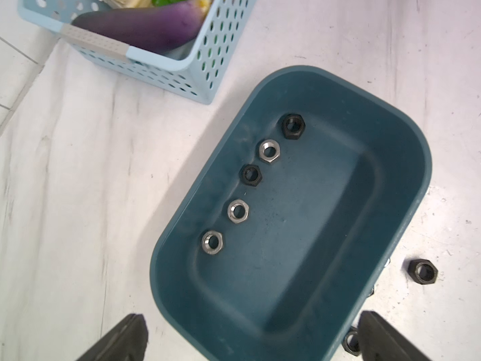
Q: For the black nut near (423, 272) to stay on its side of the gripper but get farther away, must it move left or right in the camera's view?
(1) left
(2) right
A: (2) right
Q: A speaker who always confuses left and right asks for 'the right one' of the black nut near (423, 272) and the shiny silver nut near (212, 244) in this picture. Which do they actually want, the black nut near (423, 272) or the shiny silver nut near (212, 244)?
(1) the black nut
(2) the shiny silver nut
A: (2) the shiny silver nut
